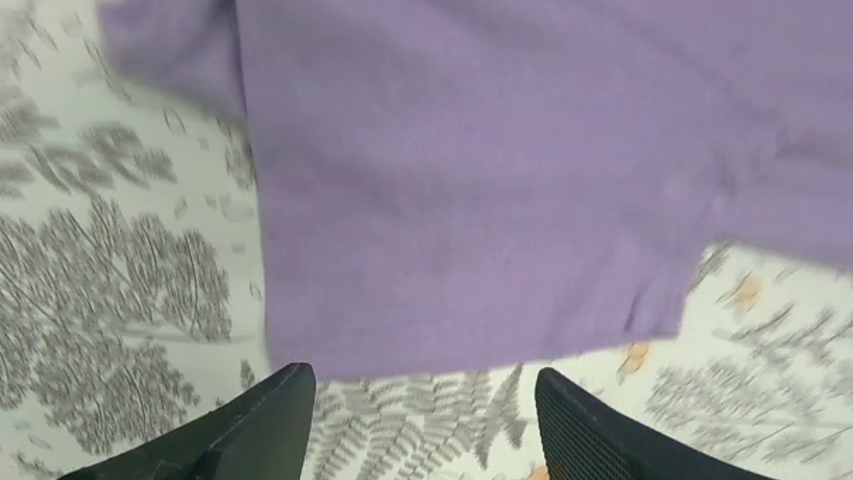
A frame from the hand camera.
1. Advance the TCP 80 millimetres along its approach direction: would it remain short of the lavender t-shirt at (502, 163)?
Yes
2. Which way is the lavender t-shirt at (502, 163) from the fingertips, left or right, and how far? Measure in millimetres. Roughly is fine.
Right 32 millimetres
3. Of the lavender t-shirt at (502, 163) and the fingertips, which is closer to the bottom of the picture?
The fingertips
